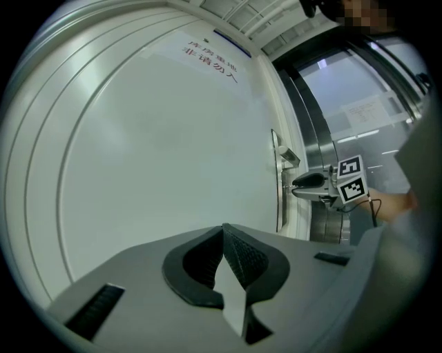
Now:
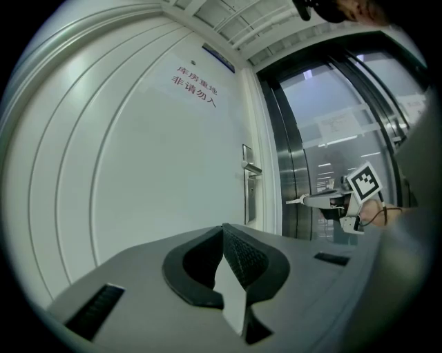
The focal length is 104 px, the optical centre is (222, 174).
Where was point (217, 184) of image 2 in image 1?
[245, 178]
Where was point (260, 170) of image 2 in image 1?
[298, 161]
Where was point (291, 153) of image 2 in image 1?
[319, 147]
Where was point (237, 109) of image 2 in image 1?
[261, 91]
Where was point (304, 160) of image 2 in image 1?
[335, 154]
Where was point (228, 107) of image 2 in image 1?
[251, 88]
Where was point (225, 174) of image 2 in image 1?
[255, 165]
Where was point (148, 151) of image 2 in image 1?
[143, 123]
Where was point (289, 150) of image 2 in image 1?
[317, 144]
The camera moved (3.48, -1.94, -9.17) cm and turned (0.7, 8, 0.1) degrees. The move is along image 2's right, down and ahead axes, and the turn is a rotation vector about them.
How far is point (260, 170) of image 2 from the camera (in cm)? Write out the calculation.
Same point in image 1: (298, 161)
Lens distortion: too large to triangulate
Depth by eye ≈ 37.4 cm
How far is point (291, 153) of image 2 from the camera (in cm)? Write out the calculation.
Same point in image 1: (319, 147)
Lens distortion: too large to triangulate
Depth by eye ≈ 74.5 cm
